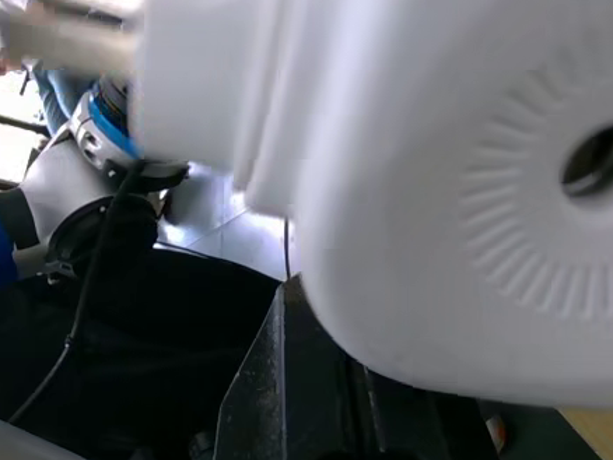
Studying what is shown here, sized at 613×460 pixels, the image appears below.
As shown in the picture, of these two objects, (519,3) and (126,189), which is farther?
(126,189)

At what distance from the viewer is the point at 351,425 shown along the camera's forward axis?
0.06m

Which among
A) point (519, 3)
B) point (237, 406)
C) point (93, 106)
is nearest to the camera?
point (519, 3)

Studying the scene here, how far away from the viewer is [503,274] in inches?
2.38

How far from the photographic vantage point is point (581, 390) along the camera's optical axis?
6.1cm

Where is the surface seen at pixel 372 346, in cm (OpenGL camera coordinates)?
(0.7, -1.2, -5.8)

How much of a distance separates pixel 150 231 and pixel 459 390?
29.7 cm

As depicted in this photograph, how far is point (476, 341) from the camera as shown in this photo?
0.196 ft

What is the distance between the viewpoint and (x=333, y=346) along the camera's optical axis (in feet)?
0.23

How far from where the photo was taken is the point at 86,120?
0.29 meters

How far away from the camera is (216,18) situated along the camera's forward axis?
57 millimetres

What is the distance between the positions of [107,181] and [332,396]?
0.902ft

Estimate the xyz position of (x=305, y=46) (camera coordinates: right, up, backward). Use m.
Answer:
(0.000, 0.018, -0.055)

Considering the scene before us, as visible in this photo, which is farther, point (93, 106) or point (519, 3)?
point (93, 106)

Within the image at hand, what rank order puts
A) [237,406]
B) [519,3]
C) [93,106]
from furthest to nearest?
1. [93,106]
2. [237,406]
3. [519,3]

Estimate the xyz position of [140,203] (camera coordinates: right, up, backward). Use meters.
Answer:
(-0.098, 0.015, -0.317)

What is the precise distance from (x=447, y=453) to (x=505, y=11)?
0.04 metres

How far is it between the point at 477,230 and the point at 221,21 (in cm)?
3.5

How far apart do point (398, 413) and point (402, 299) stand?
14 millimetres

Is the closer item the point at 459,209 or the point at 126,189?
the point at 459,209

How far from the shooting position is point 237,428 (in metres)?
0.07

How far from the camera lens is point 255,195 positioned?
0.06 meters

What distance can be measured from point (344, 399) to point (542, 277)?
0.084ft
